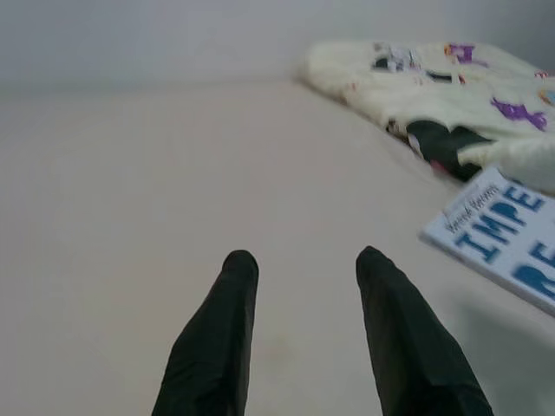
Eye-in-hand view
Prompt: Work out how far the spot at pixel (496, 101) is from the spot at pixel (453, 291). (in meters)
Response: Roughly 0.490 meters.

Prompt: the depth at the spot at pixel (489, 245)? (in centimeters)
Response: It's roughly 36.2 centimeters from the lens.

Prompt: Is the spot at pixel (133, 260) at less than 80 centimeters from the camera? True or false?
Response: True

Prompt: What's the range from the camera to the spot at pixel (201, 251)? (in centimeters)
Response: It's 35.6 centimeters away.

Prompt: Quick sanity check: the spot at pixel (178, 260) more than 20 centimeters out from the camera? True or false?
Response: True

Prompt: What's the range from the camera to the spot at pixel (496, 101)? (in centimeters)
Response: 65.3 centimeters, roughly.

